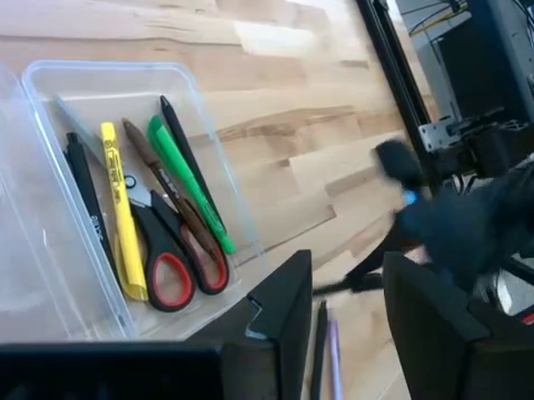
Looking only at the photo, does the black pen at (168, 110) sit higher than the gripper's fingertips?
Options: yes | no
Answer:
yes
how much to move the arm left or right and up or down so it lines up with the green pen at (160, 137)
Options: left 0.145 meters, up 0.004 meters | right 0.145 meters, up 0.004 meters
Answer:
left 0.145 meters, up 0.004 meters
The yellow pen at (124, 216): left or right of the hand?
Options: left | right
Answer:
left
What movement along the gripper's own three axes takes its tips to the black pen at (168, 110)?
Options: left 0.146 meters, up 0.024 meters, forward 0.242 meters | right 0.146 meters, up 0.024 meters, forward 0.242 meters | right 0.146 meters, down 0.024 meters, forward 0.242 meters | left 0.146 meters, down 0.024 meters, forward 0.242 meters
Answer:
left 0.146 meters, up 0.024 meters, forward 0.242 meters
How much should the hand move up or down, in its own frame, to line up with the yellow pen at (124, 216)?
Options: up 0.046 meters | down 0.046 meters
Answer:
down 0.046 meters
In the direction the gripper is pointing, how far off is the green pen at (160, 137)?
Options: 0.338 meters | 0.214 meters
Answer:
0.214 meters
